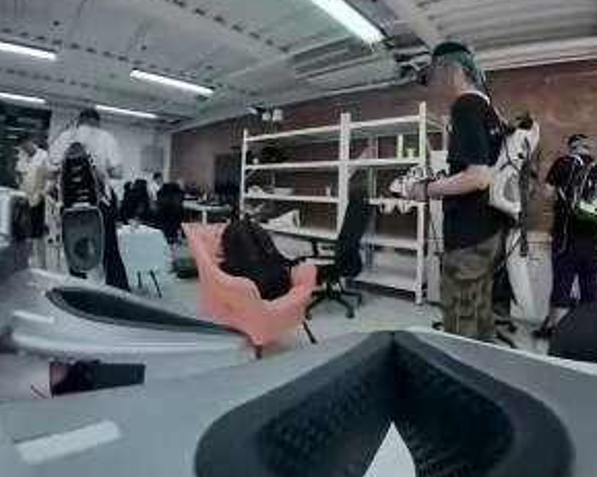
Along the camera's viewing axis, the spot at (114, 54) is 13.0 ft out.
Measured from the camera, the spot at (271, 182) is 16.1 ft away.
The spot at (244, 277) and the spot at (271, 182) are 10.3 ft apart.
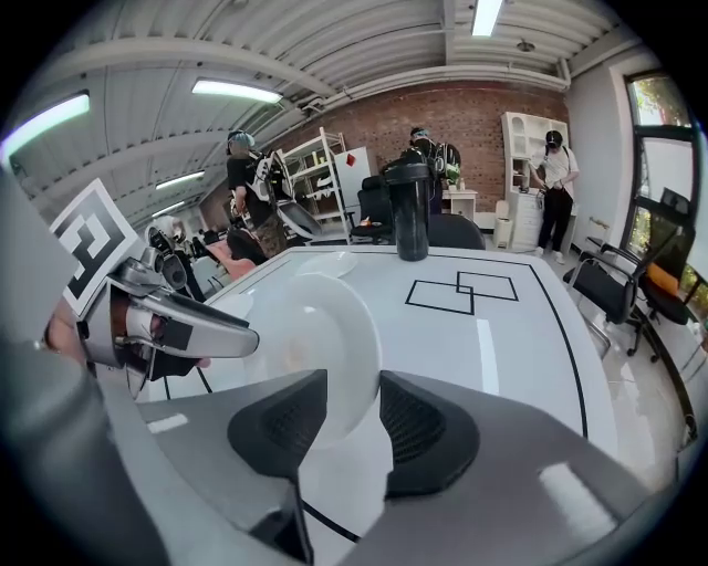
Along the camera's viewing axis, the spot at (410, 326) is 0.7 ft out.
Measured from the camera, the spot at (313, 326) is 0.4 ft away.
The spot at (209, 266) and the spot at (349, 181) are 9.3 ft apart.
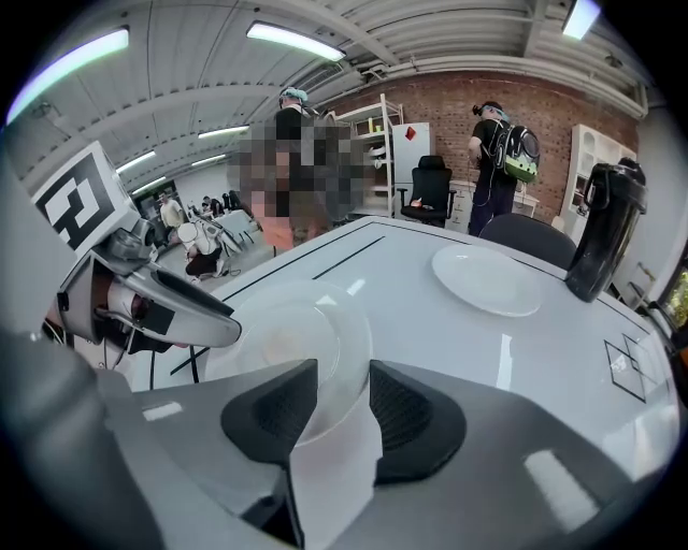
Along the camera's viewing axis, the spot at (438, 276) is 0.6 ft out.
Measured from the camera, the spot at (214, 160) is 12.7 ft away.
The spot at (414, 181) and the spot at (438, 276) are 7.3 ft apart.
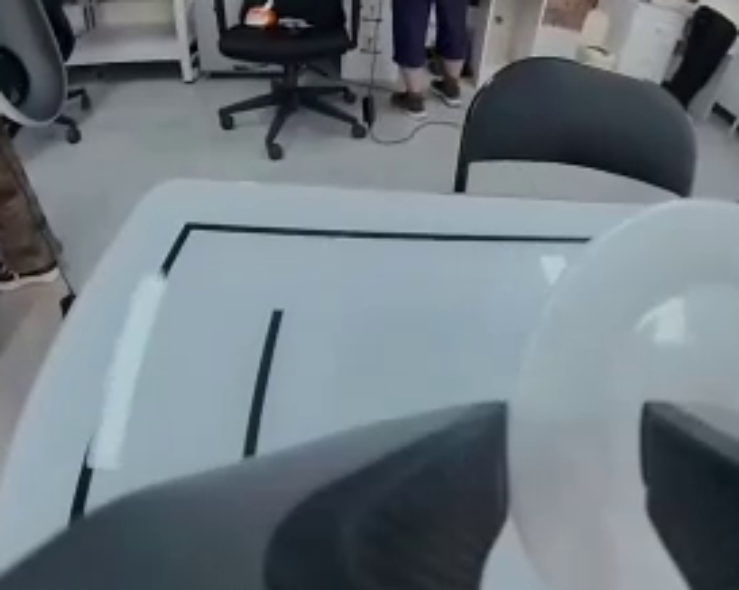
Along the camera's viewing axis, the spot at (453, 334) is 0.8 ft out.
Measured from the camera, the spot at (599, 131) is 1.9 ft away.
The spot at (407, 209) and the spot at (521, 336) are 0.4 ft apart.
